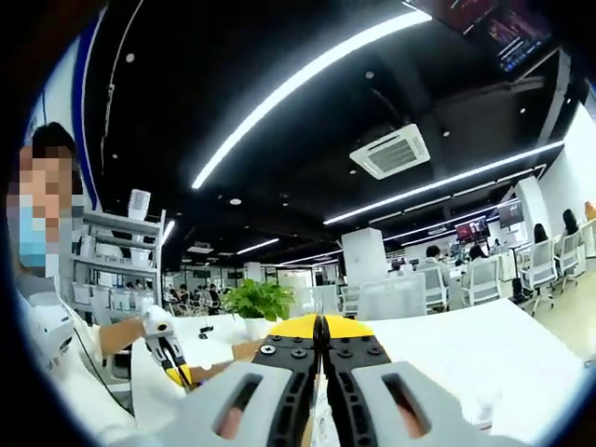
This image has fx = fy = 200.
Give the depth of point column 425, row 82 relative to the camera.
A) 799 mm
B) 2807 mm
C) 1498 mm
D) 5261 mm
C
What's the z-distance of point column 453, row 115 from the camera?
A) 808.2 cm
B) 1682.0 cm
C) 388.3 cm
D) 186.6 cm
D
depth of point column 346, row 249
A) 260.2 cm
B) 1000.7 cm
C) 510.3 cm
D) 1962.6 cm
C
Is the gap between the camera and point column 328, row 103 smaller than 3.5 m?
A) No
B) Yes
B
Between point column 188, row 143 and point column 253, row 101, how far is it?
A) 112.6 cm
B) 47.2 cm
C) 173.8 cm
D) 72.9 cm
A
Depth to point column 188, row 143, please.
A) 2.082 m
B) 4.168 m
A
